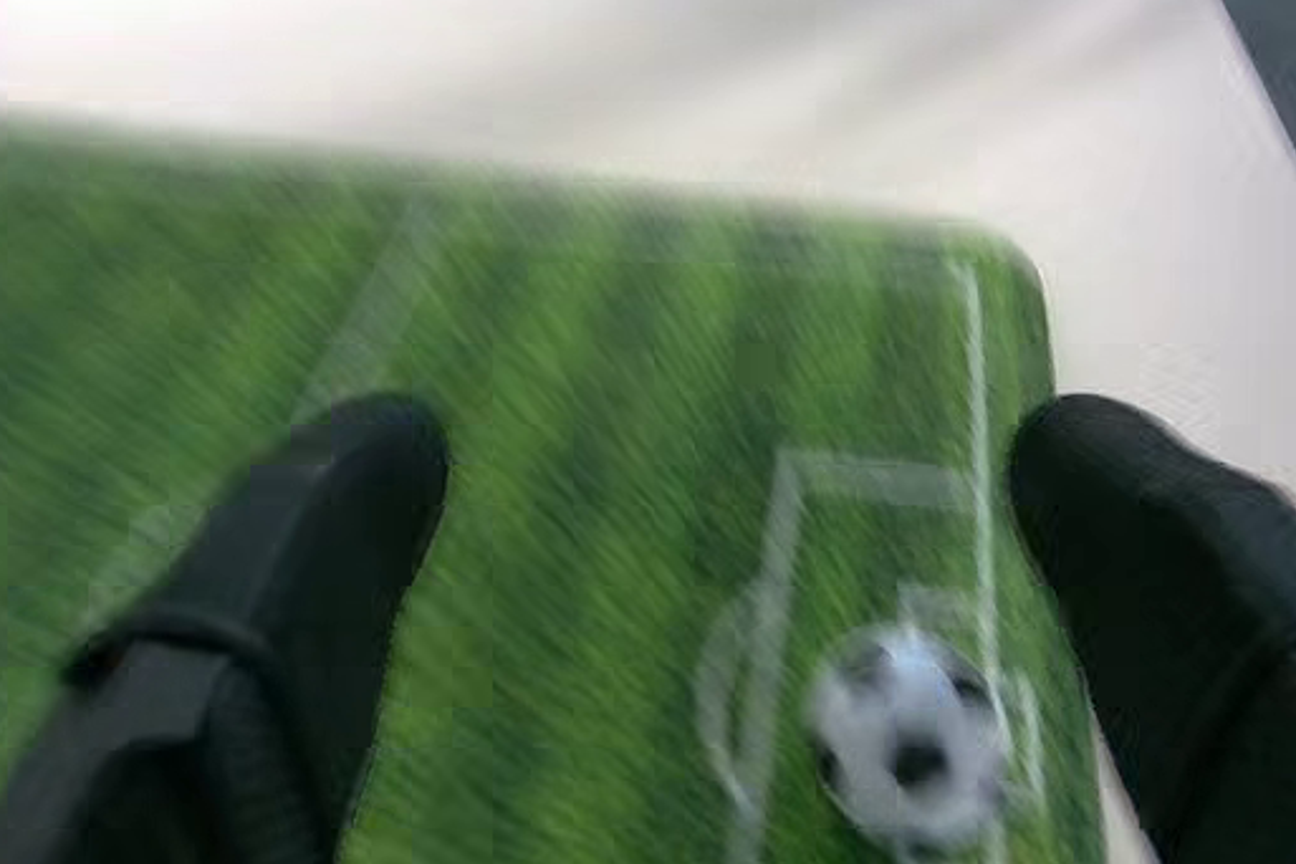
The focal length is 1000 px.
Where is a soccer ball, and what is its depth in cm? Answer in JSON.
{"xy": [910, 736], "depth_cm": 12.5}
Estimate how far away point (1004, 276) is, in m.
0.19
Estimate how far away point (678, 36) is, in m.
0.25
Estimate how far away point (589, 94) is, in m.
0.24
